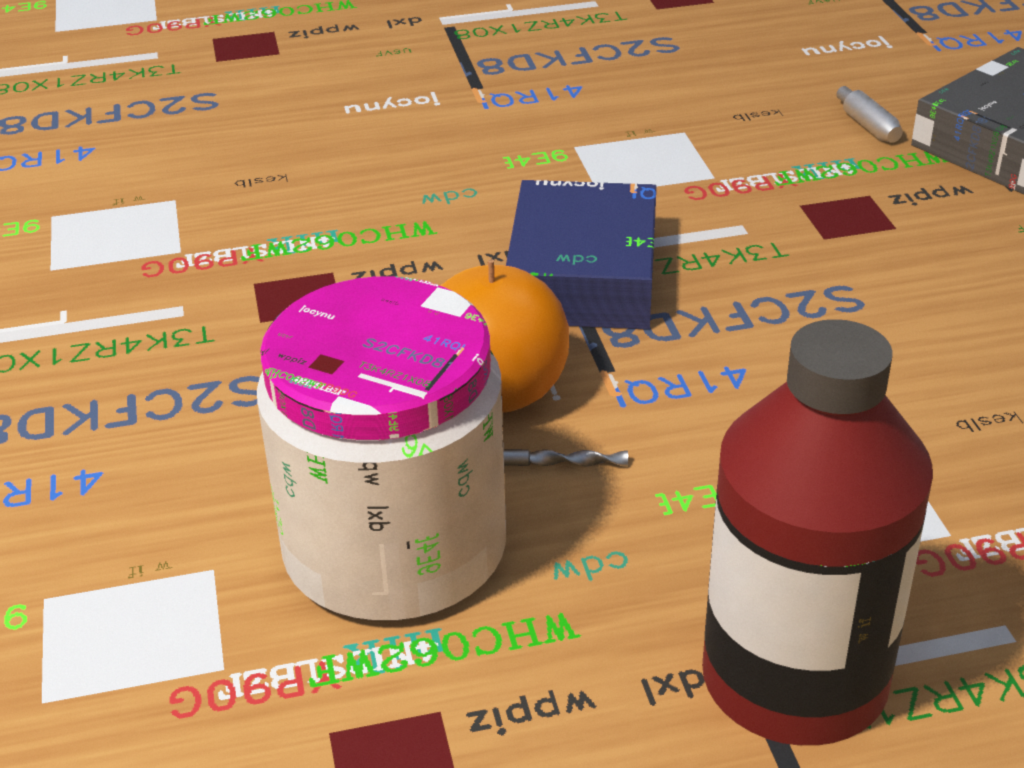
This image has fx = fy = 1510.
Judging from the image, how far is the drill bit at (557, 457) from the plug at (870, 114)? No need to be exact. Tell me briefly.
=> Approximately 0.33 m.
Judging from the image, how far is the jar at (384, 446) from the bottle at (815, 543)? No need to be exact. Tell me briefly.
=> Approximately 0.15 m.
Find the true width of the bottle. No need to be exact. Tell me briefly.
=> Something like 0.06 m.
